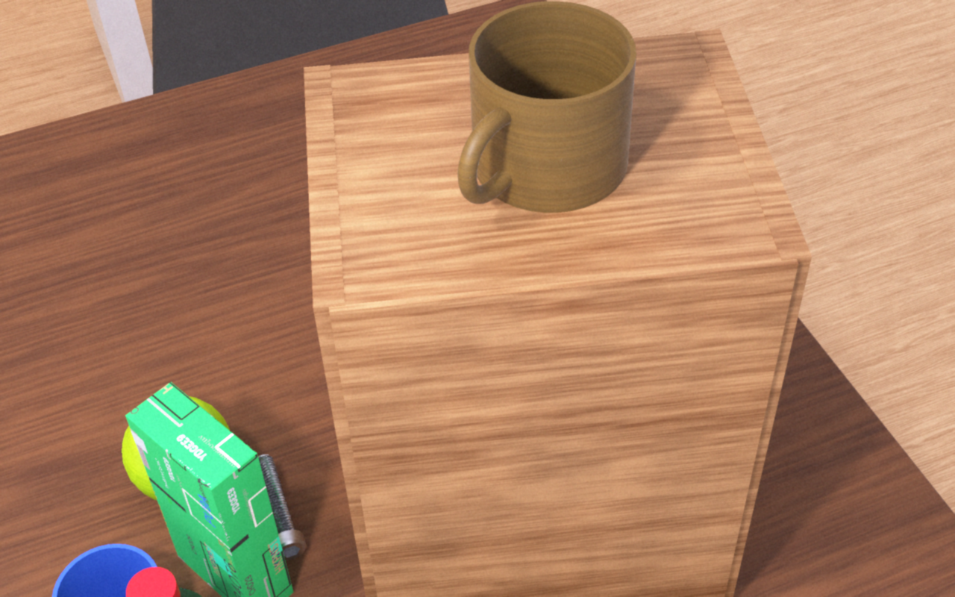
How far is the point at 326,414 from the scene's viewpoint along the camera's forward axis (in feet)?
3.529

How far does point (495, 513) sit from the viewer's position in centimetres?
81.7

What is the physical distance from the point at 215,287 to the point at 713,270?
617 millimetres

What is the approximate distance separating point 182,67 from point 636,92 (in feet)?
4.032

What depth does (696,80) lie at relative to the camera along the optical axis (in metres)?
0.780

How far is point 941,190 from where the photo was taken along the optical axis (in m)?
2.316

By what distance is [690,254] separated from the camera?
683 millimetres

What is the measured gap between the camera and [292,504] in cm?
101.7

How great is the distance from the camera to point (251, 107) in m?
1.348

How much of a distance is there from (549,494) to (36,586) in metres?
0.421

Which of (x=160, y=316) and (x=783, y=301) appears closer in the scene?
(x=783, y=301)

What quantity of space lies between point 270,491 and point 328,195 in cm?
35.8

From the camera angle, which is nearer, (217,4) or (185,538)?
(185,538)

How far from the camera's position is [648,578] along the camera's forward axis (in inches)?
35.38

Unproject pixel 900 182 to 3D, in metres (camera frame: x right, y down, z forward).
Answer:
(0.760, -0.208, 2.334)

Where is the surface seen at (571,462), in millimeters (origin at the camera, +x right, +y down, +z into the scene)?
(57, 99, 785)

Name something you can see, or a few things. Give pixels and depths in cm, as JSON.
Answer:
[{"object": "mug", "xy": [548, 133], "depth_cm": 66.6}, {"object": "box", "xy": [210, 496], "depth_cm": 82.5}]

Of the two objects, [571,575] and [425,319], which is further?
[571,575]
